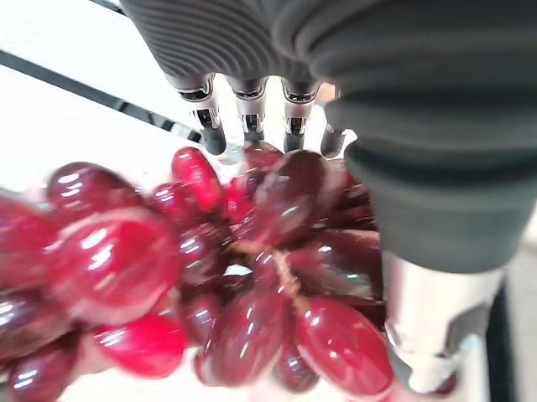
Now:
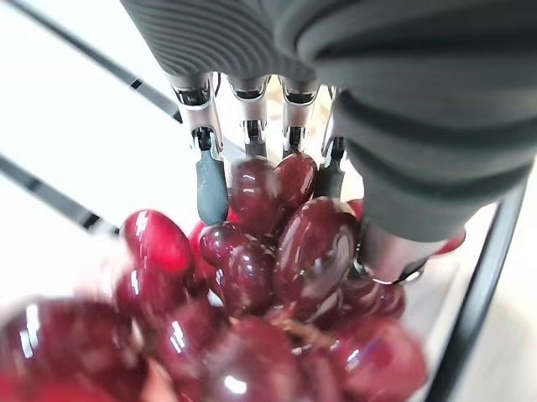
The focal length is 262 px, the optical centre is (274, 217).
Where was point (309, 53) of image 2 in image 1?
on the gripper
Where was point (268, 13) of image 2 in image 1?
on the gripper
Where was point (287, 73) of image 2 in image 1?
on the gripper
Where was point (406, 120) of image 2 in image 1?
on the gripper
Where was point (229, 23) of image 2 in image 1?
on the gripper
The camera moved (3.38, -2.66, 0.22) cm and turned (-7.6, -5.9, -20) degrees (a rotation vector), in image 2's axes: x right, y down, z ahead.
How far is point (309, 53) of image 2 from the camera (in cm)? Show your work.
Match in image 1: it moves with the camera, so can't triangulate
Estimated depth ≈ 5.2 cm
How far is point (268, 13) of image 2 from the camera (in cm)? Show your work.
Match in image 1: it moves with the camera, so can't triangulate
Estimated depth ≈ 4.6 cm
